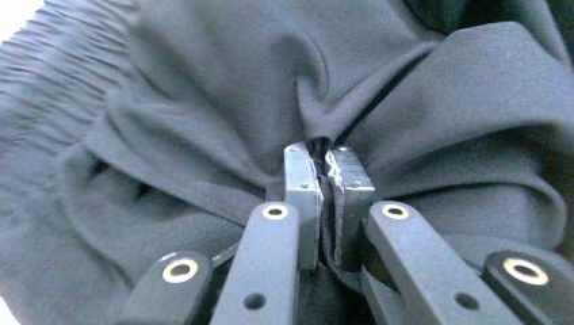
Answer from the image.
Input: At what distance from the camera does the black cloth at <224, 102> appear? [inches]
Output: Maybe 5.0 in.
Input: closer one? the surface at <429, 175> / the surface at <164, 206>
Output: The surface at <429, 175> is closer.
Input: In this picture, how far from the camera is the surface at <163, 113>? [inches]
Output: It's 5.3 in away.
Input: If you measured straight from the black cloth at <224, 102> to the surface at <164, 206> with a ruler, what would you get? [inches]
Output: They're about 2.0 in apart.
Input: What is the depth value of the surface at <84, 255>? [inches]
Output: Around 4.2 in.
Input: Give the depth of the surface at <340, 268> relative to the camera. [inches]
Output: Looks like 3.5 in.
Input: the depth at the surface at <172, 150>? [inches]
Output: It's 5.0 in away.
